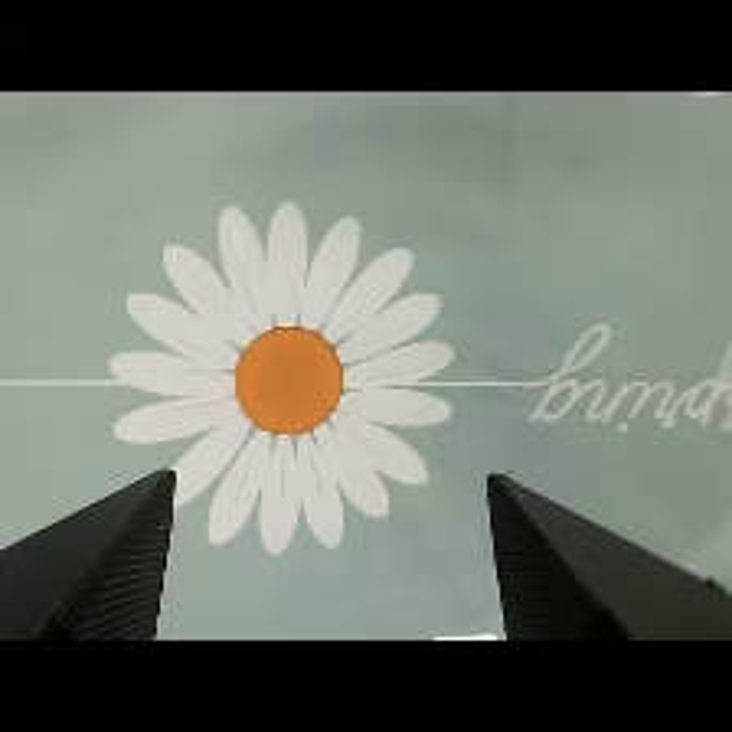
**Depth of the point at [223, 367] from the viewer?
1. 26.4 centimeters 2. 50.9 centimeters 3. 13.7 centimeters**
1.

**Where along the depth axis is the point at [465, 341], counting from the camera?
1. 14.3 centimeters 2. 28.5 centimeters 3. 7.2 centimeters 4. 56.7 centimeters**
2.

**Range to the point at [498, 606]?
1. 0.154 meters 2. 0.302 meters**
2.

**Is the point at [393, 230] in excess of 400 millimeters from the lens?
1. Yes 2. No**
2.

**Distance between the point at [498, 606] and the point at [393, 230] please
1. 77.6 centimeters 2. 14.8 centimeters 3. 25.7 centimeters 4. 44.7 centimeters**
2.

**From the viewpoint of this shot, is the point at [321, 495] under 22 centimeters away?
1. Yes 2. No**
2.

